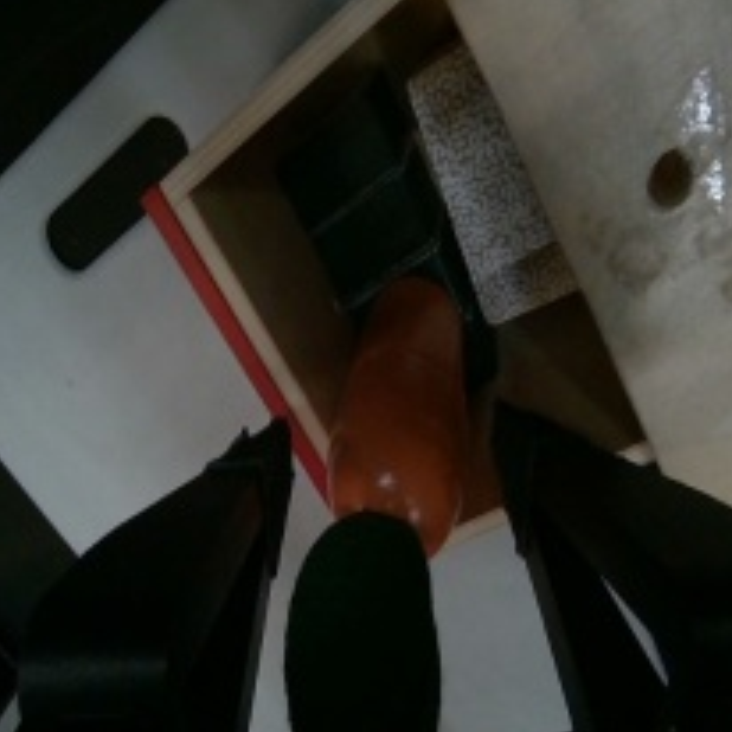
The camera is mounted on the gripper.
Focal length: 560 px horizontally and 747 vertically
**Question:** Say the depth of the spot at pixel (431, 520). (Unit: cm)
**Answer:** The z-distance from the camera to the spot at pixel (431, 520) is 13.4 cm.

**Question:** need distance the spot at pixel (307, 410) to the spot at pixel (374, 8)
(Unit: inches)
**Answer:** Measured in 3D, the distance from the spot at pixel (307, 410) to the spot at pixel (374, 8) is 3.2 in.

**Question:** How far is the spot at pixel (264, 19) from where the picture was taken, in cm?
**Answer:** The spot at pixel (264, 19) appears at a camera distance of 20.5 cm.

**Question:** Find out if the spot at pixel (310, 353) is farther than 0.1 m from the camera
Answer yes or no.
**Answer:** yes

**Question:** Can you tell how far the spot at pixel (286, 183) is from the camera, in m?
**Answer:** The spot at pixel (286, 183) sits 0.184 m from the camera.

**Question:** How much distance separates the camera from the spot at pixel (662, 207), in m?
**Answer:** Measured from the camera, the spot at pixel (662, 207) is 0.116 m away.

